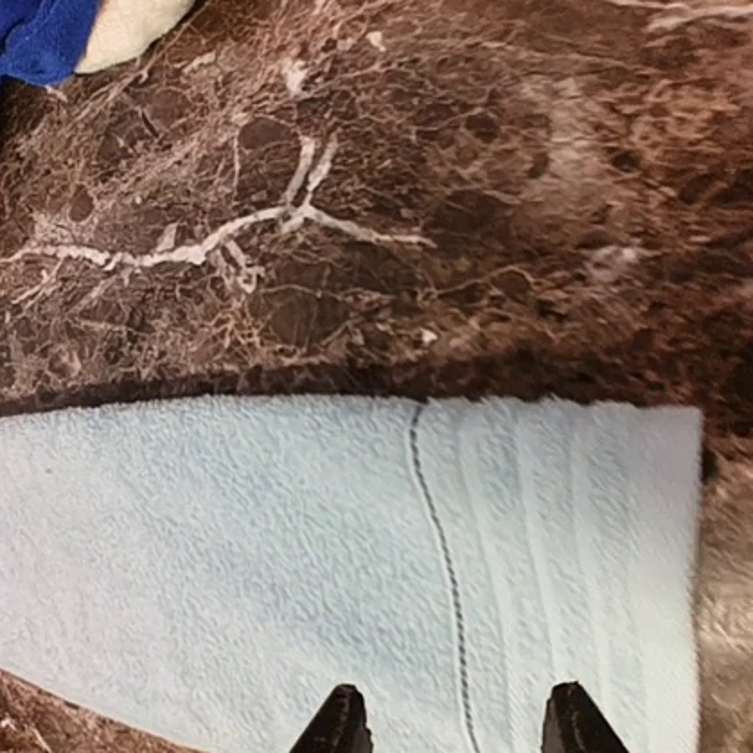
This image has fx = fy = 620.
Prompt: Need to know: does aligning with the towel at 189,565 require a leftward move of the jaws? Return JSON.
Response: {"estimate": true}

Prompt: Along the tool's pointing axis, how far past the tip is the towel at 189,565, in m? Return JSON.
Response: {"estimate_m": 0.104}

